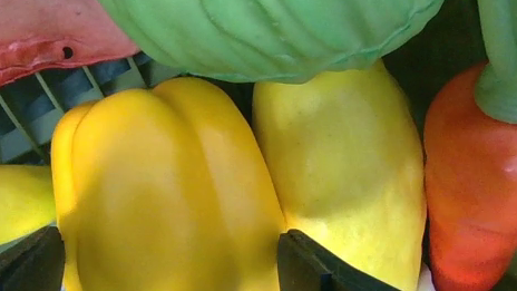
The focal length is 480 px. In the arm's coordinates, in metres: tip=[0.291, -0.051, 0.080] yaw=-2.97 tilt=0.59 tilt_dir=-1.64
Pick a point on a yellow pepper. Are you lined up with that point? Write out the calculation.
Yellow pepper: at (168, 214)
Where the gripper would land: (170, 240)
Gap right in the picture: about -0.002 m
Gap up in the picture: about 0.013 m
Picture right, in the arm's axes = (cos(yaw), sin(yaw)) = (cos(-2.97), sin(-2.97)) = (-0.985, -0.171)
Picture up, in the arm's axes = (-sin(yaw), cos(yaw)) = (0.171, -0.985)
Move = gap right * picture right + gap up * picture up = -0.002 * (-0.985, -0.171) + 0.013 * (0.171, -0.985) = (0.004, -0.012) m
Target = tip + move = (0.291, -0.051) + (0.004, -0.012) = (0.295, -0.063) m
Length of the move = sqrt(0.004^2 + (-0.012)^2) = 0.013 m
Lined up (within 0.02 m)? 0.013 < 0.02, so yes
